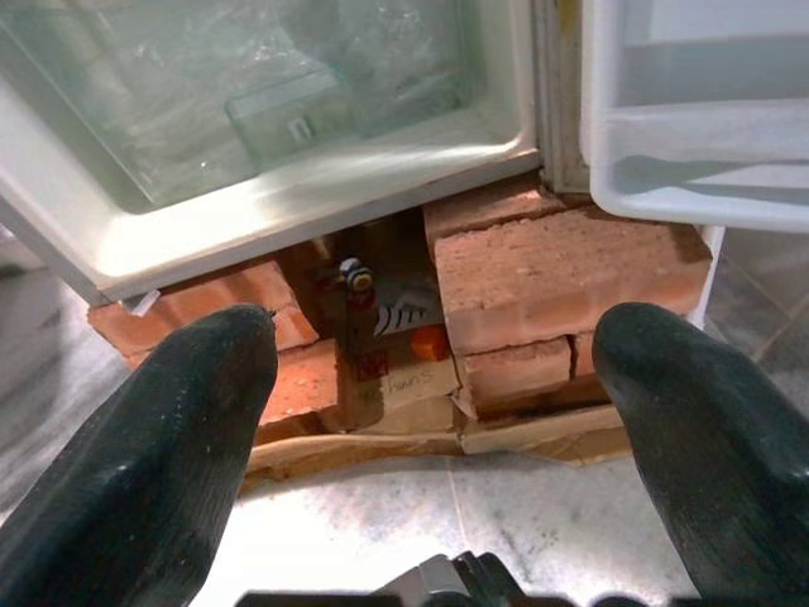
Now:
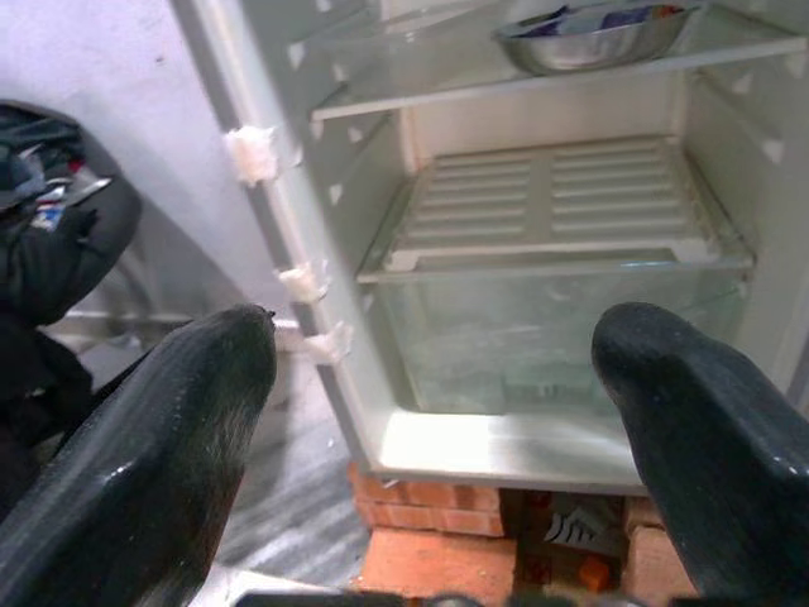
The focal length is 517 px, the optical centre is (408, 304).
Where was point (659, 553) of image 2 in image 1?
[462, 253]
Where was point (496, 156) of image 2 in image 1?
out of view
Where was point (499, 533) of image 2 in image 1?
[312, 335]
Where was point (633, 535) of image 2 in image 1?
[435, 250]
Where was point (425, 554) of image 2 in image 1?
hidden
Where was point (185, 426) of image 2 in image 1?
on the gripper
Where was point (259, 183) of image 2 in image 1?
out of view
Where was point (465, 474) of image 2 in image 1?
[222, 247]
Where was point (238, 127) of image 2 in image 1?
out of view
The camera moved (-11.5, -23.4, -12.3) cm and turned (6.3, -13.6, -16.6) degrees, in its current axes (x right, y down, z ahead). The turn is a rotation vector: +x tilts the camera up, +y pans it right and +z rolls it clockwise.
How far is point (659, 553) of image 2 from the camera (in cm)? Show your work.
Same point in image 1: (462, 253)
Lens distortion: small
With the camera's turn undone = (462, 253) rotated by (-6.3, 13.6, 16.6) degrees = (595, 345)
Disparity in y = 345 - 553 = -208 px
Pixels from centre = 345 - 304 = 41 px
Depth = (focal length * move down - pixels from centre * move ahead) / disparity = (517 * (-23.4) - 41 * (-12.3)) / (-208) = (-12097.8 - (-504.3)) / (-208) = -11593.5 / (-208) = 55.7 cm
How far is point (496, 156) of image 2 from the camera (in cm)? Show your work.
Same point in image 1: out of view, so can't triangulate
Depth by eye ~ 69.6 cm
